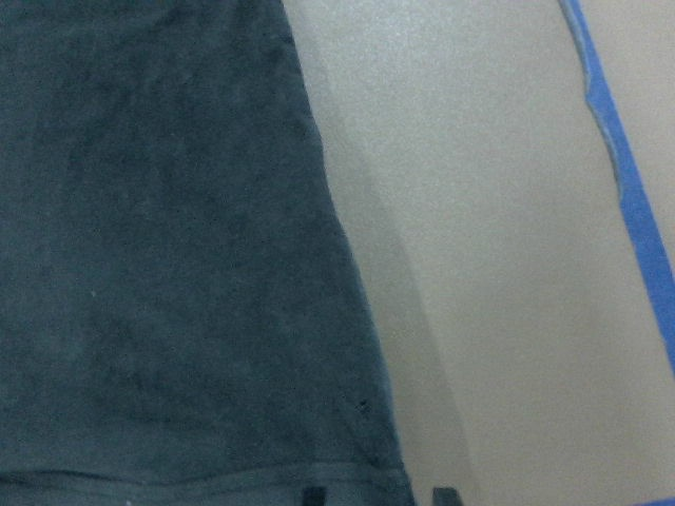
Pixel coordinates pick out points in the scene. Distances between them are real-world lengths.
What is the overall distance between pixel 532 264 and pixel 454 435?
65 millimetres

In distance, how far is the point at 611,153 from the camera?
172 mm

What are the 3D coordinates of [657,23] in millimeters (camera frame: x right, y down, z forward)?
(117, -84, 178)

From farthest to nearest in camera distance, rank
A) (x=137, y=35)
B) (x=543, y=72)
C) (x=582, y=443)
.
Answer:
(x=137, y=35), (x=543, y=72), (x=582, y=443)

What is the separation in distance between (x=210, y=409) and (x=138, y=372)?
3.1 centimetres

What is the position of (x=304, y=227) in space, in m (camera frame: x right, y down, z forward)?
(-0.013, -0.009, 0.176)

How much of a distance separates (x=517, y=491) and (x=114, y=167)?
18.9 centimetres

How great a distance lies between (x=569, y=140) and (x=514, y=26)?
1.93 inches

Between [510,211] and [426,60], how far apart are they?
0.217 feet

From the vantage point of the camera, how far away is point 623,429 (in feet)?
0.521

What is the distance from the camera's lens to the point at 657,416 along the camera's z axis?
15.8 centimetres

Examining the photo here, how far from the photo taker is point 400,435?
16.7cm

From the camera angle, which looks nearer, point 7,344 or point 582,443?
point 582,443

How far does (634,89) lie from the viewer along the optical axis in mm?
175

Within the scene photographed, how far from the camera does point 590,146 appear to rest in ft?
0.572

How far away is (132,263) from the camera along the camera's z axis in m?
0.185

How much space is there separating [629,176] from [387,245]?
88 millimetres

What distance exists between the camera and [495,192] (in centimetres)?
17.6

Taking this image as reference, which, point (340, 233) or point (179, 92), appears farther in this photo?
point (179, 92)

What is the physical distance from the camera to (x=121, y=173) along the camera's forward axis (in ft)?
0.633

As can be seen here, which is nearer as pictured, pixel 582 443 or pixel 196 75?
pixel 582 443

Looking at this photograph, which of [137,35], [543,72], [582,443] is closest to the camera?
[582,443]

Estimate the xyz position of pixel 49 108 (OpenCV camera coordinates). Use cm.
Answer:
(-12.1, -6.0, 20.3)
